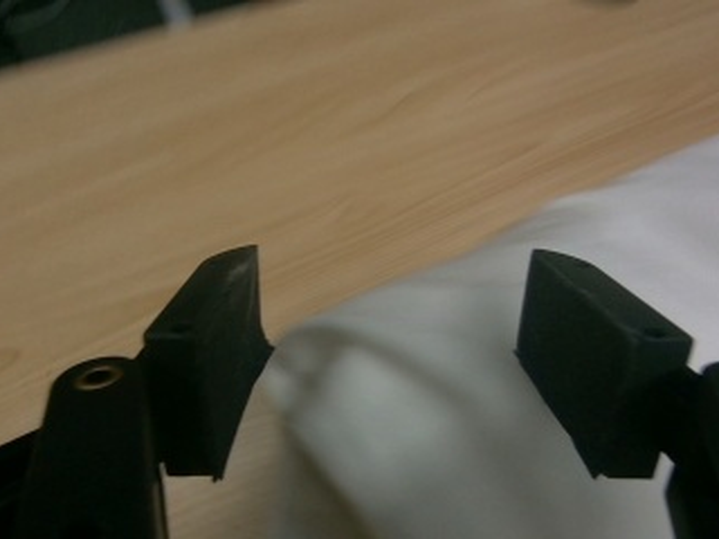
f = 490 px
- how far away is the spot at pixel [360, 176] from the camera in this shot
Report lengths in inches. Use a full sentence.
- Measured from the camera, the spot at pixel [360, 176] is 9.5 in away.
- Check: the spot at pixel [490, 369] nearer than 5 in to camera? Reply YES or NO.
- NO.
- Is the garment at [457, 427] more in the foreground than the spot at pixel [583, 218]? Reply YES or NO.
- YES.
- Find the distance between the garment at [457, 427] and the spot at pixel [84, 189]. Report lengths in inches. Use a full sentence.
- The 3D distance between the garment at [457, 427] and the spot at pixel [84, 189] comes to 8.2 in.
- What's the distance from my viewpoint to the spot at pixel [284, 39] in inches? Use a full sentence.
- Looking through the camera, the spot at pixel [284, 39] is about 12.3 in away.
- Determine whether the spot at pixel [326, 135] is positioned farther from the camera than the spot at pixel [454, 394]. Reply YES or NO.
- YES.
